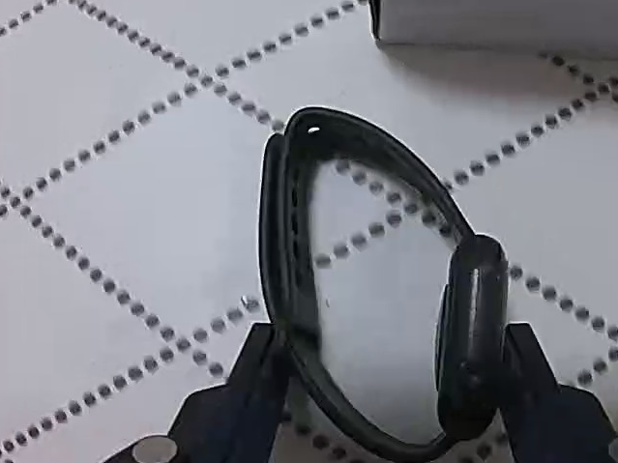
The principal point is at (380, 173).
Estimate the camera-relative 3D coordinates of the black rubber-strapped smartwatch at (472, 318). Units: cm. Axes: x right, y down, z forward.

(1.6, 2.6, 11.2)

